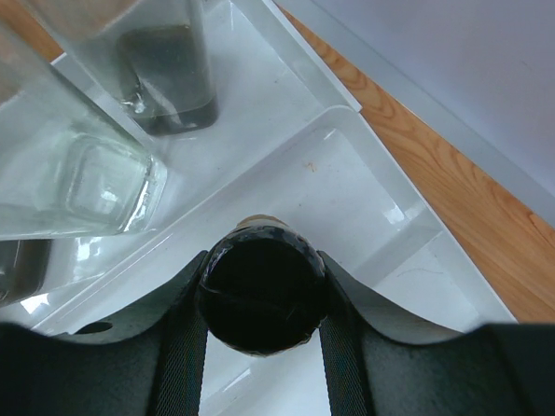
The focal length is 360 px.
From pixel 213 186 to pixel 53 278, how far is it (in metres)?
0.120

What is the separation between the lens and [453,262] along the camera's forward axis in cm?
23.7

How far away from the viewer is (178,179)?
24.2 cm

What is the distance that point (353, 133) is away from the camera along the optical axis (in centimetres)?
23.8

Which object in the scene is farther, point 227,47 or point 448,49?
point 227,47

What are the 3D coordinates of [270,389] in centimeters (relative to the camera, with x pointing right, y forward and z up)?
(-0.4, 23.7, -12.0)

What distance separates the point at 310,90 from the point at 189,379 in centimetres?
20.7

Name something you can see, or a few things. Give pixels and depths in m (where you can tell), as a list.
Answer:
- black-capped jar (264,301): 0.114 m
- white tray (346,166): 0.252 m
- glass bottles (94,189)

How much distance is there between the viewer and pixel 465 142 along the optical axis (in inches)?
10.86

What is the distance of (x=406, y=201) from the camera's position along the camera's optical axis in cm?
23.7

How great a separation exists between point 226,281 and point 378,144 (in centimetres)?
14.3

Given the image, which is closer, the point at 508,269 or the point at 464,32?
the point at 464,32

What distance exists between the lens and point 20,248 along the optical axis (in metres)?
0.198

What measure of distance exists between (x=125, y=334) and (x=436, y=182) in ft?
0.808

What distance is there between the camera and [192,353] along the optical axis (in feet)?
0.335

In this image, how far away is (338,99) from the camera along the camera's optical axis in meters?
0.225

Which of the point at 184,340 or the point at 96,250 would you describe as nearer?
the point at 184,340

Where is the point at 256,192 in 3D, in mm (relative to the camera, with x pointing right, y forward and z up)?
(-14, 243, 10)
